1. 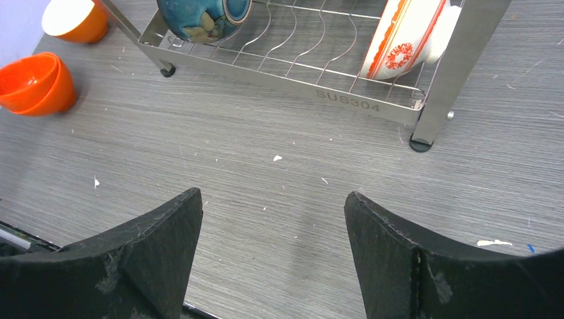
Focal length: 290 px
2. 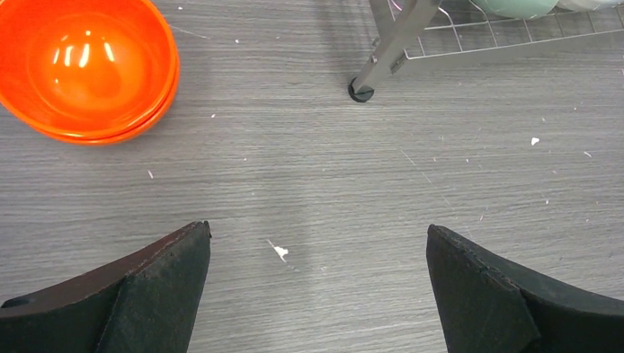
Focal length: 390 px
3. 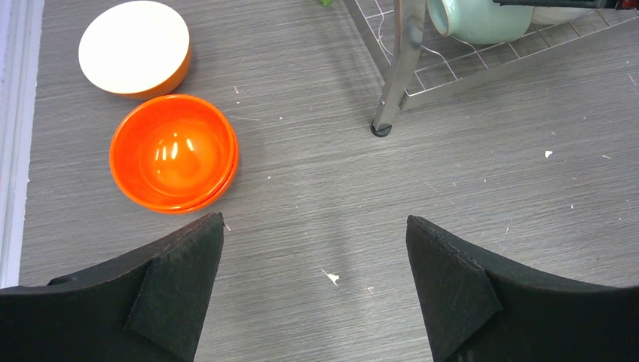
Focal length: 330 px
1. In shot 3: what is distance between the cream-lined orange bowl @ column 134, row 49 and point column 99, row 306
368 mm
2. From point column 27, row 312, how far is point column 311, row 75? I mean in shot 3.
379 mm
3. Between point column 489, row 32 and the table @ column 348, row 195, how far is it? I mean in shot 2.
235 mm
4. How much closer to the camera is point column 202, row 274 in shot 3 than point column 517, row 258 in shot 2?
237 mm
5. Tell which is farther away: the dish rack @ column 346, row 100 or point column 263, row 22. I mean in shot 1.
Point column 263, row 22
